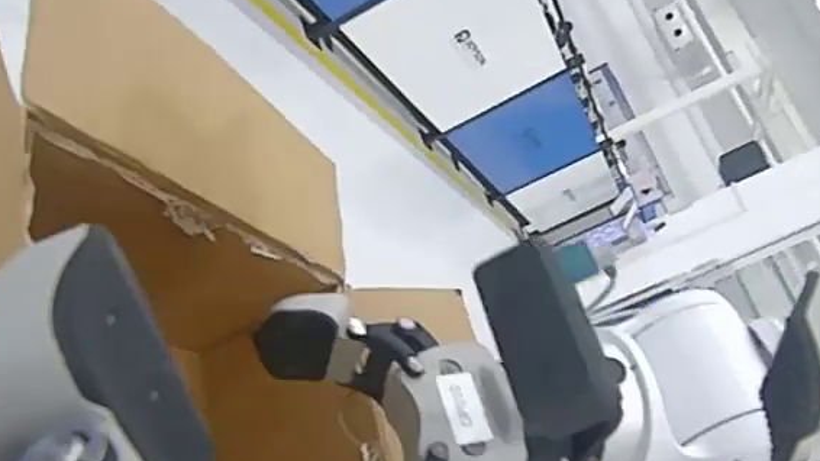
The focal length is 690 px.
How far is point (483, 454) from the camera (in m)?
0.300
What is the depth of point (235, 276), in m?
0.523
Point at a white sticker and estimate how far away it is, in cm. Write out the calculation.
Position in the image: (464, 403)
Edge pixels: (454, 372), (475, 443)
Size in the image = √((475 − 454)² + (443 − 372)²) = 74 px
Actual size ≈ 3.3 cm
Distance from the camera = focal length × actual size / size in the image = 690 × 3.3 / 74 = 30.8 cm
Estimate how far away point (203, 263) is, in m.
0.498
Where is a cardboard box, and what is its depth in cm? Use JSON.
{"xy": [135, 132], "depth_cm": 40.5}
